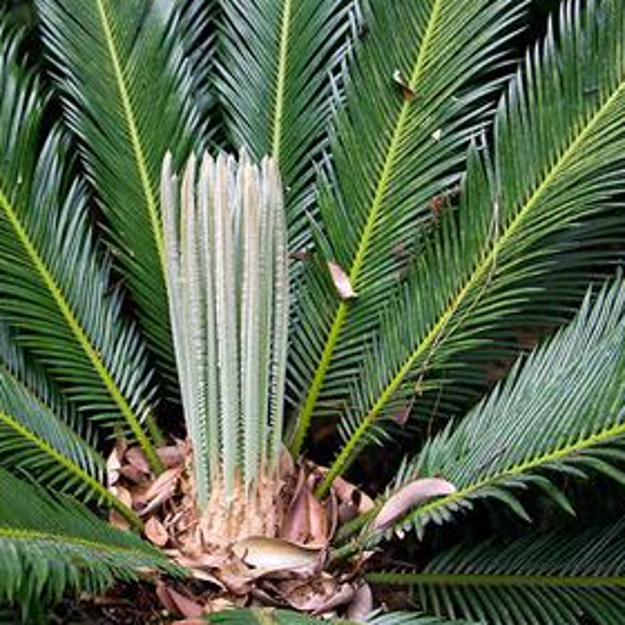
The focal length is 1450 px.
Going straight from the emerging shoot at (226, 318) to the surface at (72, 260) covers 1.0 ft.
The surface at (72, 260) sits 5.2 ft from the camera.
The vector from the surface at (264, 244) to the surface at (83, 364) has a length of 1.1 ft.
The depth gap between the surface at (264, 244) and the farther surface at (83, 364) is 0.9 ft.
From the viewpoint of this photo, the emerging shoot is 4.4 ft away.
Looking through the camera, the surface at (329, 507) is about 4.9 ft away.
